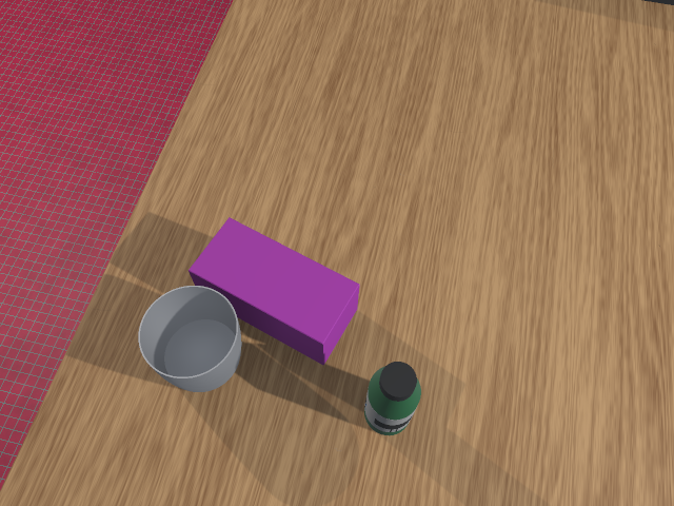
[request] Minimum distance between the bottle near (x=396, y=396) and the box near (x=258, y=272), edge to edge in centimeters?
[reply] 5.5 centimeters.
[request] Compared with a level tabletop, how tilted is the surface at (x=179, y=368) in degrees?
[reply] 0°.
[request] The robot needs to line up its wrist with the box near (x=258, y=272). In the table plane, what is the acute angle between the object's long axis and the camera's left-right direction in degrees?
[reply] 30°.
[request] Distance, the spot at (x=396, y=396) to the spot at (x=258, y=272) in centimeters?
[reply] 18.8 centimeters.
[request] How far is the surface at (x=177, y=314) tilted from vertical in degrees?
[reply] 7°.
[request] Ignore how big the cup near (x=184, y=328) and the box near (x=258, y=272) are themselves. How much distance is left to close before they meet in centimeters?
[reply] 0.7 centimeters.
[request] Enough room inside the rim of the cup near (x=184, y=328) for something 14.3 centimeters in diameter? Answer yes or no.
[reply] No.
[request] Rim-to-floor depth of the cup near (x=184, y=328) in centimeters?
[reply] 6.6 centimeters.
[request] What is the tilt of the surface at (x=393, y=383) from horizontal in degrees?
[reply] 0°.
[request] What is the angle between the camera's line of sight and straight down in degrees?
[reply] 29°.
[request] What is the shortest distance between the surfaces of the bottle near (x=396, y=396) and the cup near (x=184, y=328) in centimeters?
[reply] 12.6 centimeters.
